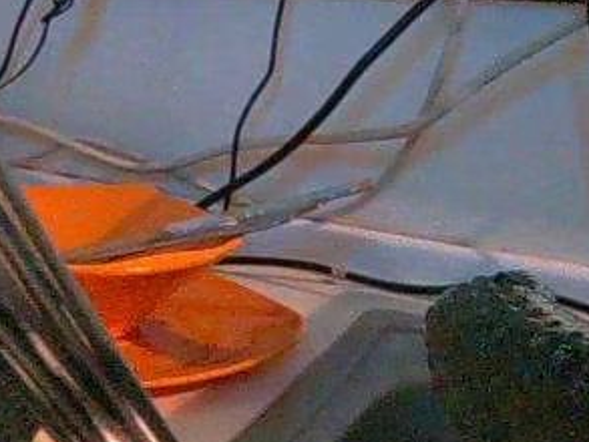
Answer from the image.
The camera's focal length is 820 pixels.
3D distance between the surface at (x=240, y=342) and the surface at (x=547, y=264): 22 centimeters
lens-to-surface at (x=240, y=342) distance: 40 centimeters
the orange plate seen at (x=218, y=338) camera range: 41 centimeters
the surface at (x=449, y=125) camera distance: 52 centimeters
the surface at (x=453, y=356) camera distance: 10 centimeters
range to the surface at (x=547, y=264): 52 centimeters
estimated depth of the surface at (x=53, y=284): 6 centimeters
depth of the surface at (x=457, y=366): 10 centimeters
